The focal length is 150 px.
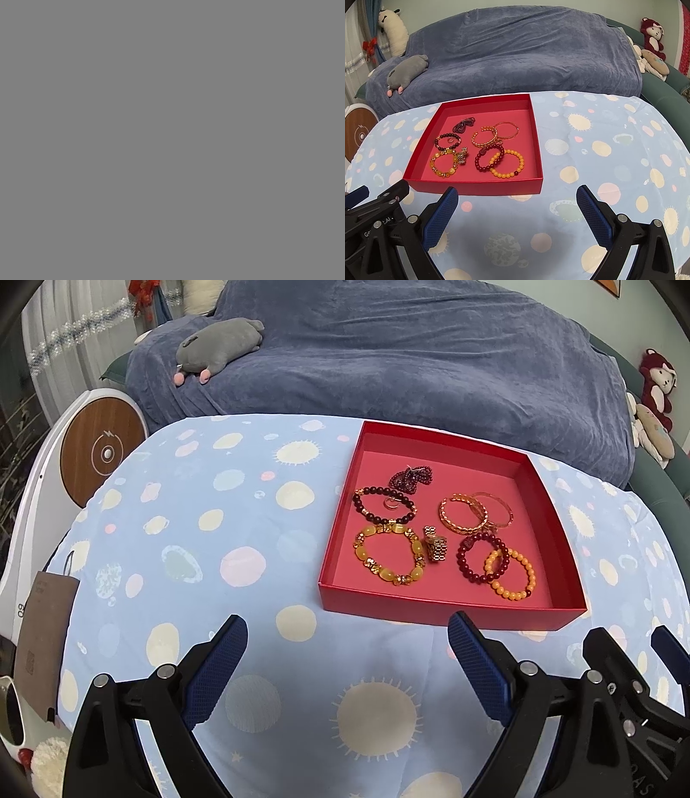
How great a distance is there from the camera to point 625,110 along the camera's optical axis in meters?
0.384

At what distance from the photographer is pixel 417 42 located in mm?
1003

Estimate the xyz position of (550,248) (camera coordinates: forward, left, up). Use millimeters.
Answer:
(158, -46, -149)

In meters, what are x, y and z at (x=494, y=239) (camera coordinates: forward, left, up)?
(0.172, 0.033, -0.141)

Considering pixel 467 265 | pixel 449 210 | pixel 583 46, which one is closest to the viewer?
pixel 449 210

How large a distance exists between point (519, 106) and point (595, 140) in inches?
8.11

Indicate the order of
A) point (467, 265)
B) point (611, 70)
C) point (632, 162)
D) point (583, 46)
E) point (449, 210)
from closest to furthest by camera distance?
1. point (449, 210)
2. point (467, 265)
3. point (632, 162)
4. point (611, 70)
5. point (583, 46)

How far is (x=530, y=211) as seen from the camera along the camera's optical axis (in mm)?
202

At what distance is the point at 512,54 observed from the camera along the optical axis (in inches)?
38.55

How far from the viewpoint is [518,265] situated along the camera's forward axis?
142 mm

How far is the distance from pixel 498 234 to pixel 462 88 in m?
0.837

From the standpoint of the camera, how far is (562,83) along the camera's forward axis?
819 millimetres

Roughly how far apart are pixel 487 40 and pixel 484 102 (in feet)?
3.146

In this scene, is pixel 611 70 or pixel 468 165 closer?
pixel 468 165

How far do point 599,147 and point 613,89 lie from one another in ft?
2.674

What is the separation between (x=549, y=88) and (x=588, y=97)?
433 mm

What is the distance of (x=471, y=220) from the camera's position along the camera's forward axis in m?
0.193

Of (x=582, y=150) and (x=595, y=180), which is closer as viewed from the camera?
(x=595, y=180)

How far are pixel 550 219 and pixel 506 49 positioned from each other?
3.815 ft

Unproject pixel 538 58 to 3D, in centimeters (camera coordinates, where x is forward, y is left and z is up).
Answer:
(89.9, -14.1, 57.1)

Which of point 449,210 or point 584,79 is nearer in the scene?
point 449,210

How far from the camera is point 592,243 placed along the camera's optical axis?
153 millimetres

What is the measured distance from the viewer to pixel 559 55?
94.1cm
